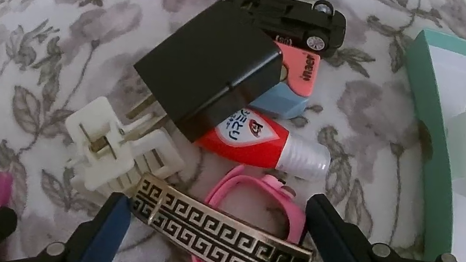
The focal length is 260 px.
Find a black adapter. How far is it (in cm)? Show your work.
Location: (218, 62)
Edge pixels: (160, 104), (262, 31)
Span in the image = √((262 - 160)² + (104 - 31)²) = 125 px
Real span ≈ 4.9 cm
Depth = focal length × real span / span in the image = 260 × 4.9 / 125 = 10.2 cm
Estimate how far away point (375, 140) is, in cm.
12.6
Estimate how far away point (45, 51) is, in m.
0.178
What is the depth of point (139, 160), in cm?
11.6
